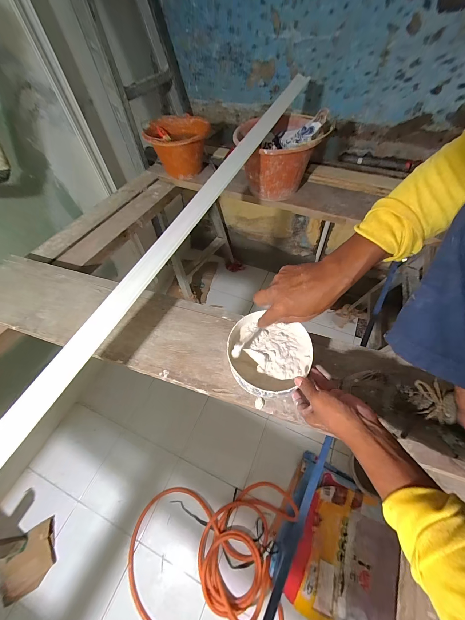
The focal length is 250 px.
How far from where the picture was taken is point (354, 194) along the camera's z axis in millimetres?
944

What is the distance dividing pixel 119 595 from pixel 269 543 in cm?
72.6

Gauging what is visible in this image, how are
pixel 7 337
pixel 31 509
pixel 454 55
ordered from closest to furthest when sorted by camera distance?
1. pixel 7 337
2. pixel 454 55
3. pixel 31 509

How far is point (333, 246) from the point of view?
5.853ft

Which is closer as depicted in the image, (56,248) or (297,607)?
(56,248)

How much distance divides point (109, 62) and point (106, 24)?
0.26m

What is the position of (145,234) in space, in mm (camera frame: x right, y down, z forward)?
(-531, -462, 1513)

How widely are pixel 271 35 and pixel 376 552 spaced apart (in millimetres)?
2402

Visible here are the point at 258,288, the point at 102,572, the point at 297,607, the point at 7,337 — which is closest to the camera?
the point at 7,337

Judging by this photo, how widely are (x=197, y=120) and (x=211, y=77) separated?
1.734 ft

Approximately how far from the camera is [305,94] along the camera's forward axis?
114.9 cm

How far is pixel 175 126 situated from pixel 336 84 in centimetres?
74.4

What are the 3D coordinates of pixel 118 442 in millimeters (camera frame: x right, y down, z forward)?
(-683, 790, 1484)

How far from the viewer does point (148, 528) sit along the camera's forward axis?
1.28m

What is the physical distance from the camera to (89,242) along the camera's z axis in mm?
879

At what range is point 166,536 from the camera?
126.8 cm

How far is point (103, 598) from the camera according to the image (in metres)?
1.14

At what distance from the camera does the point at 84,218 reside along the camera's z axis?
37.02 inches

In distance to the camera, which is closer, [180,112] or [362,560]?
[362,560]

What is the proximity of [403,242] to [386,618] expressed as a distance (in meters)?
1.66

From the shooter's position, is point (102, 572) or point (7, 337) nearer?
point (7, 337)

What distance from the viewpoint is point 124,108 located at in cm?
109.6

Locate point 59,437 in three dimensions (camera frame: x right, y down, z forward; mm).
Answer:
(-1045, 768, 1500)
